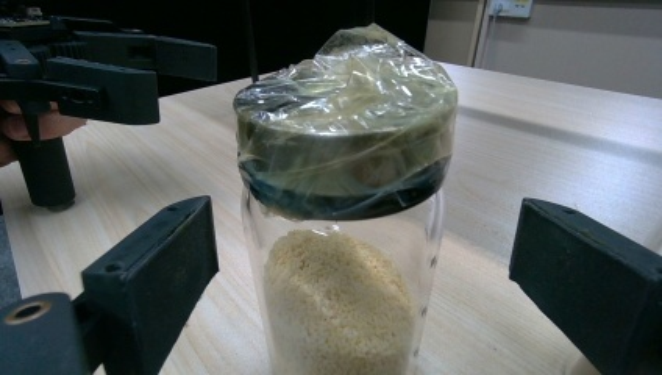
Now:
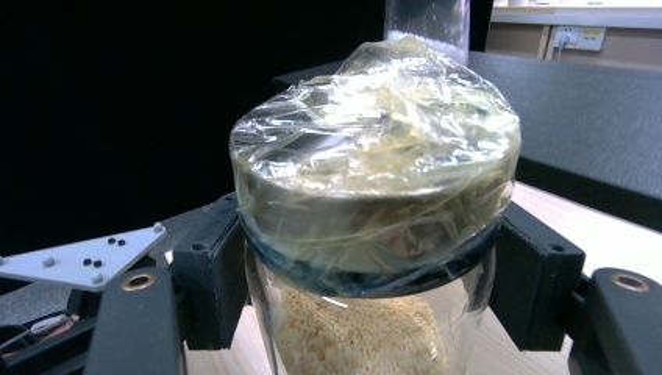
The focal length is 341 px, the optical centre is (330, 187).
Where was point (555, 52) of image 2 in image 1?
[490, 20]
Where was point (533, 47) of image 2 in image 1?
[470, 16]
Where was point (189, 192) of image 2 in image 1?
hidden
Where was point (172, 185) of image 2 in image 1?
hidden
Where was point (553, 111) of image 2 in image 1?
out of view
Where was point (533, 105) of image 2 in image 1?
out of view
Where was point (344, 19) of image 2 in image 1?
out of view
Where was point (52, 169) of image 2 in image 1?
out of view
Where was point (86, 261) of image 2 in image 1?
out of view
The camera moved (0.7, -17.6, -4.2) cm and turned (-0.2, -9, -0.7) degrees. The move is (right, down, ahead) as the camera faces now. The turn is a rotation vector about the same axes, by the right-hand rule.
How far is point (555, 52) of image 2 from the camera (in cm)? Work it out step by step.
Same point in image 1: (490, 20)
Lens distortion: small
Corrected for the turn = (490, 20) rotated by (0.2, 9, 0.7) degrees = (564, 5)
Shift in y = 5 − 52 = -47 px
Pixels from centre = 5 − 187 = -182 px
Depth = (focal length × move down − pixels from centre × move ahead) ÷ shift = (341 × (-17.6) − (-182) × (-4.2)) ÷ (-47) = (-6001.6 − 764.4) ÷ (-47) = -6766 ÷ (-47) = 144.0 cm
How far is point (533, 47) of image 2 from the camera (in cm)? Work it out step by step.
Same point in image 1: (470, 16)
Lens distortion: small
Corrected for the turn = (470, 16) rotated by (0.2, 9, 0.7) degrees = (540, 2)
Shift in y = 2 − 47 = -45 px
Pixels from centre = 2 − 187 = -185 px
Depth = (focal length × move down − pixels from centre × move ahead) ÷ shift = (341 × (-17.6) − (-185) × (-4.2)) ÷ (-45) = (-6001.6 − 777) ÷ (-45) = -6778.6 ÷ (-45) = 150.6 cm
